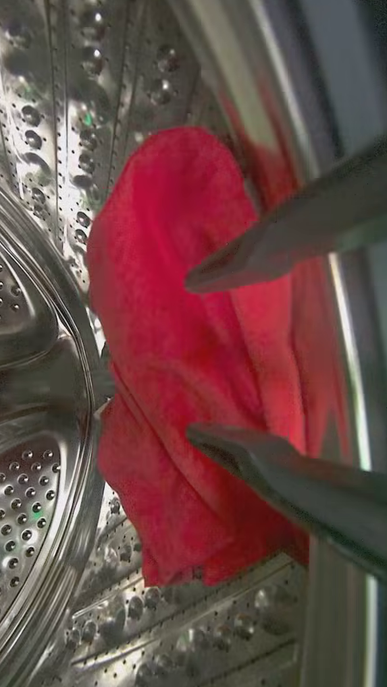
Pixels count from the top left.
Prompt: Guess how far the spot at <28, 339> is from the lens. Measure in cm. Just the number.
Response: 32.9

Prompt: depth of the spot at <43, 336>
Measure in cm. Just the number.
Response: 34.1

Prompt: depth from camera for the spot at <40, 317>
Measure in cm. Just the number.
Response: 33.9

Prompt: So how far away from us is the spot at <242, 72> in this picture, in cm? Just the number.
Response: 10.0

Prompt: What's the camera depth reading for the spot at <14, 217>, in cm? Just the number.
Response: 30.4

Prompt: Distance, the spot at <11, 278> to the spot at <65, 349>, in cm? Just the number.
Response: 9.0

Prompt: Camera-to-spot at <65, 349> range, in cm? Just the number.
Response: 35.6

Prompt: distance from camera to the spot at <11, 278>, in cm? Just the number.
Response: 31.9

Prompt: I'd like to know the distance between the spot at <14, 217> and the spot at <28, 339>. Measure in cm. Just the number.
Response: 11.8

